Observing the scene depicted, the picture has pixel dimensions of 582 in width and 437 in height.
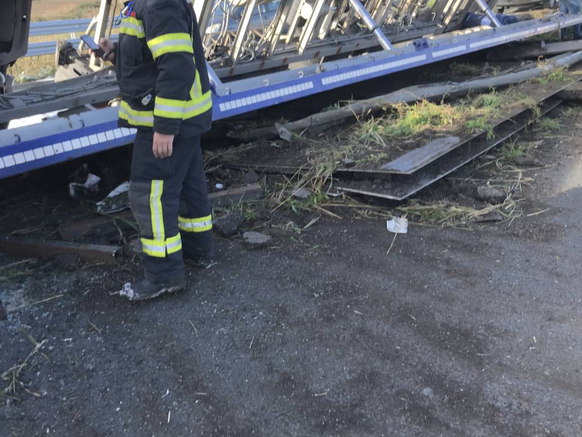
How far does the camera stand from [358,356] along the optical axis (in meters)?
3.11

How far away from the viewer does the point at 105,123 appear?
4367 mm

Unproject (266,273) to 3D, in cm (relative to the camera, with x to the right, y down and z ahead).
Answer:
(-15, 34, 388)

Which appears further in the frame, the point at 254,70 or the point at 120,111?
the point at 254,70

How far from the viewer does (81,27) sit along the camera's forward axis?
11.7m

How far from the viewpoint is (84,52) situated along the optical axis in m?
6.01

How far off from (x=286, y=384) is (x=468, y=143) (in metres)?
3.42

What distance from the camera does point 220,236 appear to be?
436cm

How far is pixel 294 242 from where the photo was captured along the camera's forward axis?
4286 mm

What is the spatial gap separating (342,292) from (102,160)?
240cm

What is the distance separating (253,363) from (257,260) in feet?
3.51

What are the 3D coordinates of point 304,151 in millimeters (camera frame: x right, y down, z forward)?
(115, -581, 5465)

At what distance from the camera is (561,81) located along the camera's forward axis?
7.58m

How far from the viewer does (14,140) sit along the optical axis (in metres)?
3.92

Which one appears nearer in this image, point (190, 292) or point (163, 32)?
point (163, 32)

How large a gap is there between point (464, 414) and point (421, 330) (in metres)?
0.64

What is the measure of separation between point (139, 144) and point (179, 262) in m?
0.71

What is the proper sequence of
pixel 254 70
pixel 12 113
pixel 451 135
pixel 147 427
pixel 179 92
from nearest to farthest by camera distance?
pixel 147 427
pixel 179 92
pixel 12 113
pixel 451 135
pixel 254 70

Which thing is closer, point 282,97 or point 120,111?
point 120,111

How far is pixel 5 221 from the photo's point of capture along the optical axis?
4.56 m

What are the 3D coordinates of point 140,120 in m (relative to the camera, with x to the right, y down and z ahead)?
(-0.81, -0.53, 3.38)

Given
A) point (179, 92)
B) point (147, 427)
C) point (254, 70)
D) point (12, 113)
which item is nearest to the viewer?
point (147, 427)

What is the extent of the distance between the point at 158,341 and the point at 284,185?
6.76 feet
